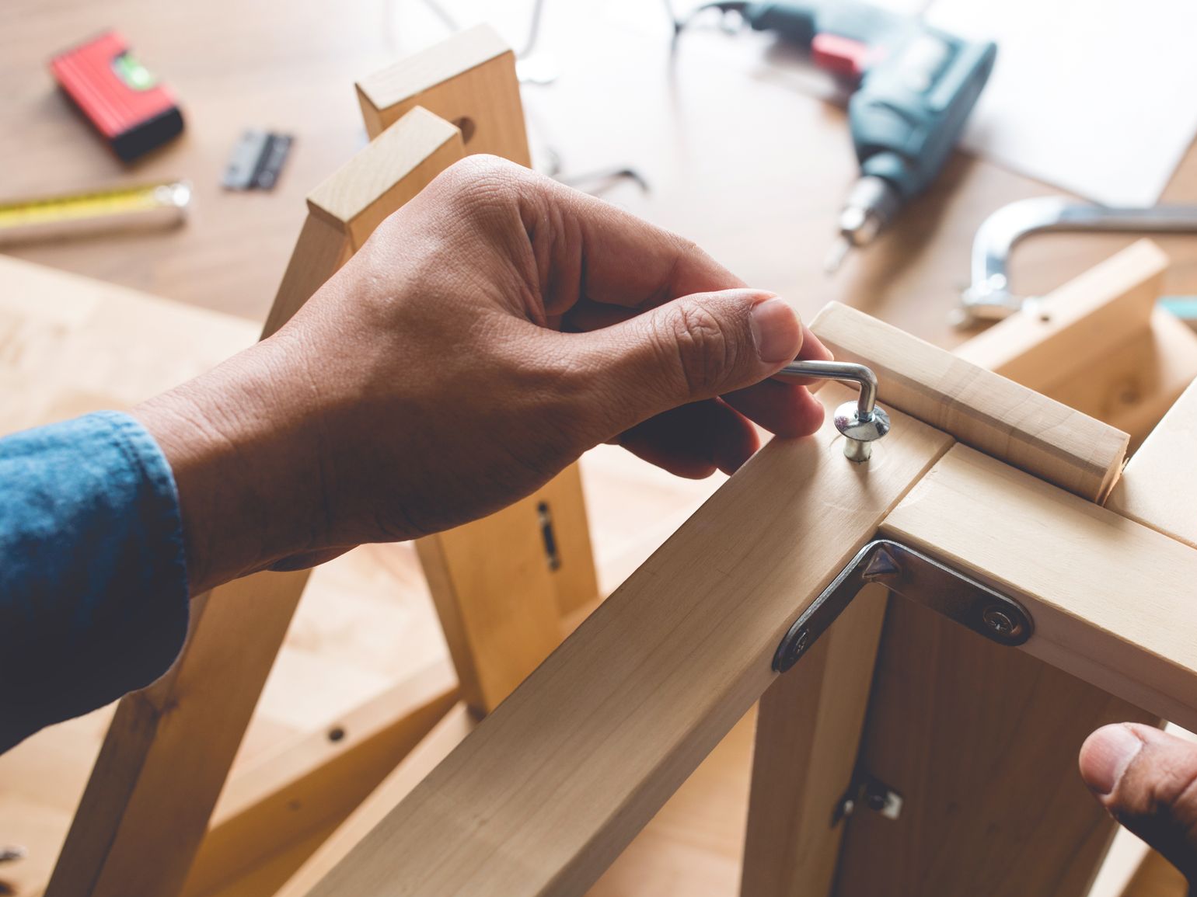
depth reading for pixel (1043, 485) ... 16.8 inches
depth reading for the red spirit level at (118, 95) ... 35.9 inches
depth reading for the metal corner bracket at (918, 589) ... 16.6 inches
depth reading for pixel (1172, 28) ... 39.3 inches
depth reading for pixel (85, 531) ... 15.3 inches
